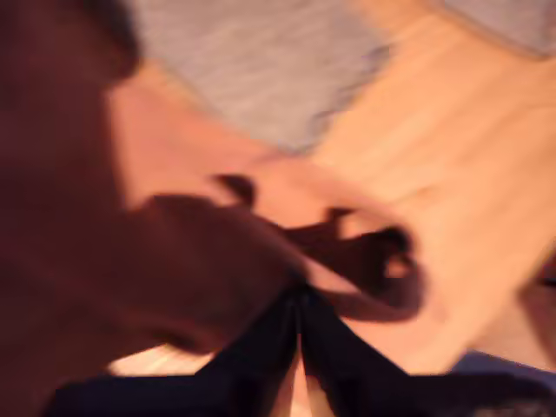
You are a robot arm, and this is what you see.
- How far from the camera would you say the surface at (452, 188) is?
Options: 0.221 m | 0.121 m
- 0.221 m
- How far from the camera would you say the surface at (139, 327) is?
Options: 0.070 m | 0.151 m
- 0.151 m
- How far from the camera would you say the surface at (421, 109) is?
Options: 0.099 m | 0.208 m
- 0.208 m
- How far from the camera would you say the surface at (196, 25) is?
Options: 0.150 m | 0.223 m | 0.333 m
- 0.150 m
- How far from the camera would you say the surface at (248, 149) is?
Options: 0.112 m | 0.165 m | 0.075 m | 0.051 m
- 0.165 m
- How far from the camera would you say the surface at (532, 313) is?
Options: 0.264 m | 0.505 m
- 0.264 m
